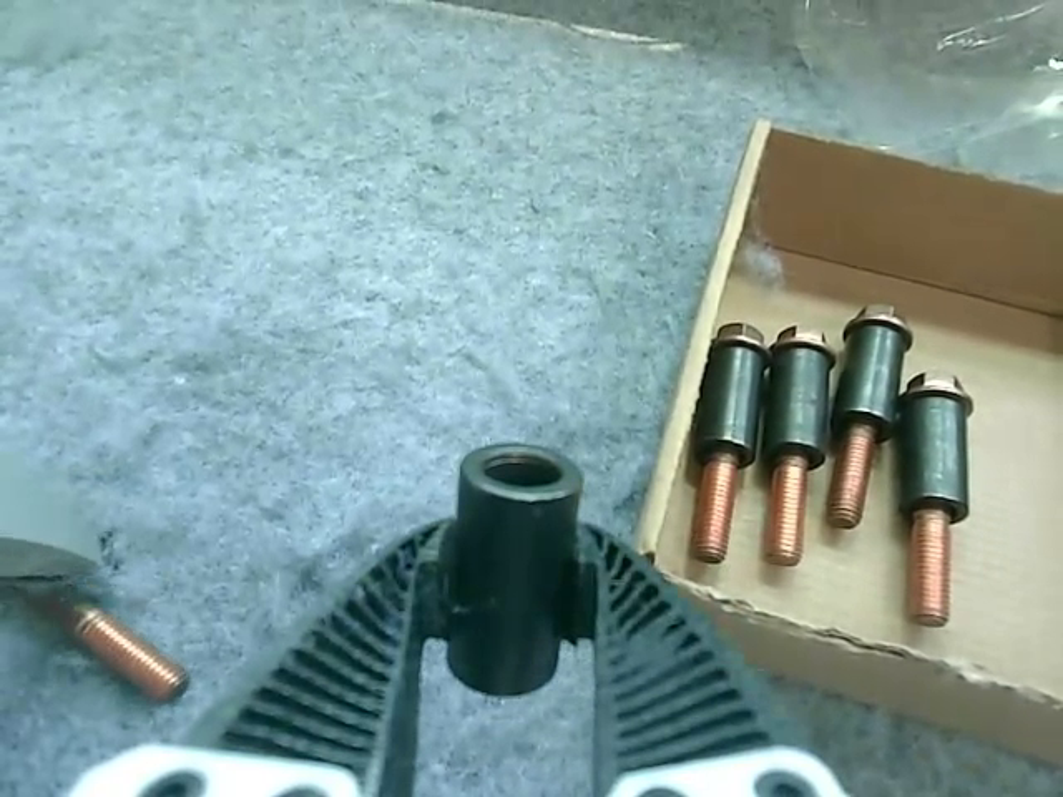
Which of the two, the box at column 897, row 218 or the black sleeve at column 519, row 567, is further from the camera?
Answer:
box
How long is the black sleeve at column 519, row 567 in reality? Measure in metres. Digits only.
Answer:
0.040
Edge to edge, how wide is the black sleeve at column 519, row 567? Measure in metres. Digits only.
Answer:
0.022
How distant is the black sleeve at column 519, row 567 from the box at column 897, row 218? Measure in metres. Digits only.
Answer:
0.195
